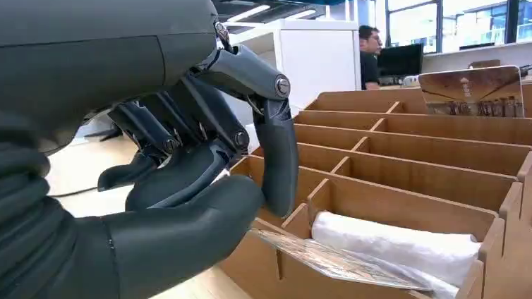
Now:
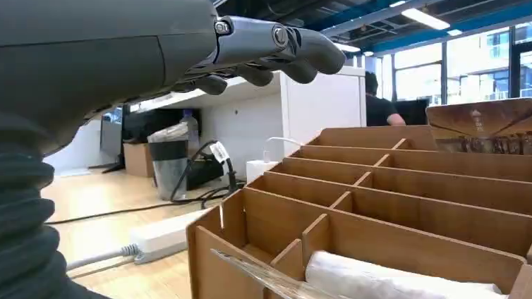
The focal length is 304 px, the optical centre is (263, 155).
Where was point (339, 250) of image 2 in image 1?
[340, 210]
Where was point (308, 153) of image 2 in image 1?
[308, 118]
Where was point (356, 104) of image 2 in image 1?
[351, 60]
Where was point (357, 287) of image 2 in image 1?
[357, 242]
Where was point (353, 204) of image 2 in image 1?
[351, 167]
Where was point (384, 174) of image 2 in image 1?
[379, 139]
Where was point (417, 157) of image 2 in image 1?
[410, 121]
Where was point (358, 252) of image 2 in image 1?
[357, 211]
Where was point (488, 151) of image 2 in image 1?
[474, 114]
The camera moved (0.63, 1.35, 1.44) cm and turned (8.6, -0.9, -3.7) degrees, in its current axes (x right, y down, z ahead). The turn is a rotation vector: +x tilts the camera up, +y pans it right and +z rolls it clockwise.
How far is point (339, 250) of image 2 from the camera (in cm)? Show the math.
In image 1: (340, 210)
Lens distortion: small
With the camera's turn undone = (340, 210) rotated by (-8.6, 0.9, 3.7) degrees = (343, 264)
Shift in y = 264 - 250 = 14 px
Pixels from centre = 264 - 155 = 109 px
Depth = (focal length * move down - pixels from centre * move ahead) / shift = (304 * 1.35 - 109 * 1.44) / 14 = (410.4 - 156.96) / 14 = 253.44 / 14 = 18.1 cm
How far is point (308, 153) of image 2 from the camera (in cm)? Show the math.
In image 1: (308, 118)
Lens distortion: small
With the camera's turn undone = (308, 118) rotated by (-8.6, 0.9, 3.7) degrees = (313, 167)
Shift in y = 167 - 153 = 14 px
Pixels from centre = 167 - 155 = 12 px
Depth = (focal length * move down - pixels from centre * move ahead) / shift = (304 * 1.35 - 12 * 1.44) / 14 = (410.4 - 17.28) / 14 = 393.12 / 14 = 28.1 cm
